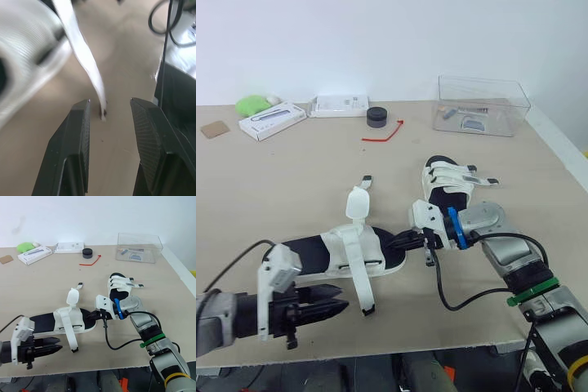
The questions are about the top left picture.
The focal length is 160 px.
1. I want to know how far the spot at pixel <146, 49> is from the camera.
11.5 in.
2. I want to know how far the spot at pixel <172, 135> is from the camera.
2.5 in.
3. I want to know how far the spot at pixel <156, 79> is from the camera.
10.0 in.
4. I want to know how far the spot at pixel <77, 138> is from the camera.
2.5 in.
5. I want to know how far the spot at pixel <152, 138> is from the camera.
2.6 in.
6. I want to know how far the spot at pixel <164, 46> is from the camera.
12.7 in.
